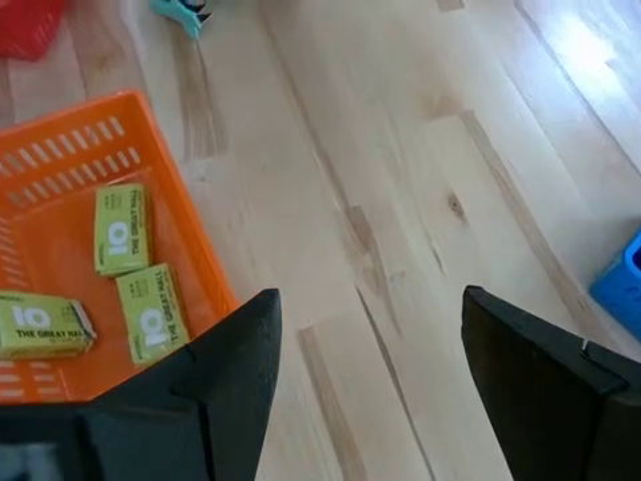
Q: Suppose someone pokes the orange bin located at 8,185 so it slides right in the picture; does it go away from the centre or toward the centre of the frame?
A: Toward the centre.
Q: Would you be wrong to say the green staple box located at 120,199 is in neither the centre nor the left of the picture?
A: Yes.
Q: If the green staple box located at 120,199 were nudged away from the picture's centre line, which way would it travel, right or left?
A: Left.
